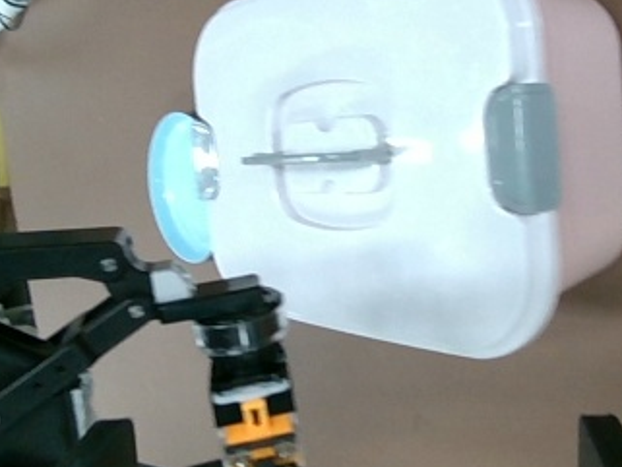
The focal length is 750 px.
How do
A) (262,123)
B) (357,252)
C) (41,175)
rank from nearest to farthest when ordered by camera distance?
(357,252), (262,123), (41,175)

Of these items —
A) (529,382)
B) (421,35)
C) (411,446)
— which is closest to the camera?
(421,35)

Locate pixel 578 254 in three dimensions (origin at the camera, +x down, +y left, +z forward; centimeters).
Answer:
(1.3, -15.3, 41.8)

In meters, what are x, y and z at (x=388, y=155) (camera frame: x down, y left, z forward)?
(-0.047, -0.047, 0.449)

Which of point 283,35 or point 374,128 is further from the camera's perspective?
point 283,35

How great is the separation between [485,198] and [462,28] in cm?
9.2

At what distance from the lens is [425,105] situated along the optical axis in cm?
41.8

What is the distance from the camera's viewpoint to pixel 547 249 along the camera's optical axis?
37.8cm

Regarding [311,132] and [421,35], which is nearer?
[421,35]

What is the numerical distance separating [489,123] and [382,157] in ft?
0.280

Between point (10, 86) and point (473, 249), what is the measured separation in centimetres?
126.7

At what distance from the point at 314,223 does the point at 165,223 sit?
1.641ft

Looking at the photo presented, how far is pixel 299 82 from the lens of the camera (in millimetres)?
507

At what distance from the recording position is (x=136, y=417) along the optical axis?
120.3 centimetres

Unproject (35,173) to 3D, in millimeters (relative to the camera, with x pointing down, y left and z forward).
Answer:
(-112, 489, 1411)

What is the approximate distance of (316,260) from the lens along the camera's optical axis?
527 millimetres

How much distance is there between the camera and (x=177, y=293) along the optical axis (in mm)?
313

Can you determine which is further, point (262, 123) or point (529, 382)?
point (529, 382)

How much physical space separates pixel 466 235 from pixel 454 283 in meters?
0.031

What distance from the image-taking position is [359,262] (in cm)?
49.2

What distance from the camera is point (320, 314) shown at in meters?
0.535

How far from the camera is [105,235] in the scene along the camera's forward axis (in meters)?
0.318

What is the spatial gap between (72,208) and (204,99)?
0.766 m
